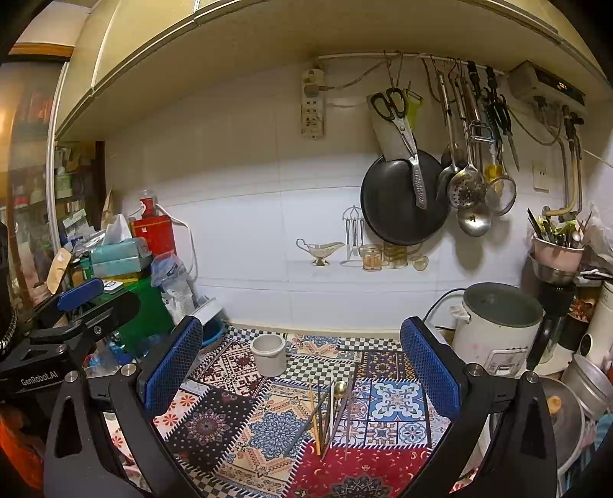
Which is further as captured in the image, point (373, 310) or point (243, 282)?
point (243, 282)

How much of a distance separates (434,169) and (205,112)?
2.218 ft

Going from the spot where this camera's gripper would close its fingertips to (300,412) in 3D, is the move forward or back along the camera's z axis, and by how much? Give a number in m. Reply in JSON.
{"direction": "forward", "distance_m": 0.315}

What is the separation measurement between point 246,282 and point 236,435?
18.41 inches

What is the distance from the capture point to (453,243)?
0.554 meters

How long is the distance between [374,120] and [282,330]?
0.667 meters

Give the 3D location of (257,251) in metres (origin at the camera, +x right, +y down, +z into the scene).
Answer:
(-0.131, -0.006, 0.697)

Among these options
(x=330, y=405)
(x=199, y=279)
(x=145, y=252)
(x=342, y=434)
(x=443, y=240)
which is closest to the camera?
(x=342, y=434)

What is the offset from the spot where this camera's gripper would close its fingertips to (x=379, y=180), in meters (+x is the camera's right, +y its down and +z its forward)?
(0.175, -0.200, 0.365)

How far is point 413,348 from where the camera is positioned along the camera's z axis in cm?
9.2

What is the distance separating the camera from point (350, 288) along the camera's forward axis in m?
0.662

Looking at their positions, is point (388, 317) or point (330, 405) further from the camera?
point (388, 317)

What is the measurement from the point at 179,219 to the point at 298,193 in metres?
0.429

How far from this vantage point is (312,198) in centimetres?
61.6

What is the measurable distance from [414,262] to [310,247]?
0.297 m

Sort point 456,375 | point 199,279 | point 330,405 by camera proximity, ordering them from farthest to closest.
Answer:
1. point 199,279
2. point 330,405
3. point 456,375

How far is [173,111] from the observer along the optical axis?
0.626 m

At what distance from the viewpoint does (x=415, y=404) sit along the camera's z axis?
0.413 metres

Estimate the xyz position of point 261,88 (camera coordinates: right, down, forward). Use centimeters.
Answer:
(-11.5, -47.4, 55.2)

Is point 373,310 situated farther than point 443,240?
Yes

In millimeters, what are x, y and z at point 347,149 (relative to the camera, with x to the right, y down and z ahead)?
(119, -266, 557)

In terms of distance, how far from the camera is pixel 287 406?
46.5 centimetres

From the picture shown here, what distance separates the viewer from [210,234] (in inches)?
28.30

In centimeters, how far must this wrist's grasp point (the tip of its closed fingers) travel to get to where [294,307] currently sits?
60.8

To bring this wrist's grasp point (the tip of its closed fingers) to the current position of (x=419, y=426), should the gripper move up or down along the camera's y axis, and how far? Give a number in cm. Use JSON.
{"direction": "down", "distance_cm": 32.9}

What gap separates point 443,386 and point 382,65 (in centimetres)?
69.5

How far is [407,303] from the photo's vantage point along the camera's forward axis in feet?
2.075
